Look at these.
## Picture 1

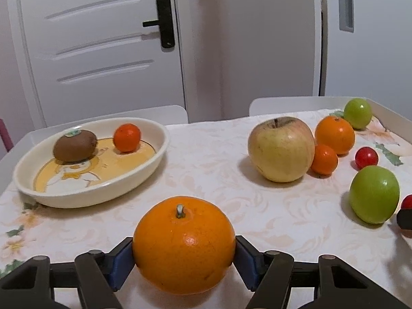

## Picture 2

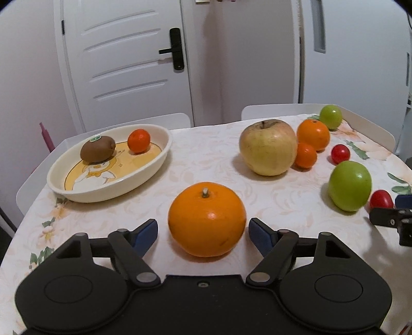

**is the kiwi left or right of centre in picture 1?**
left

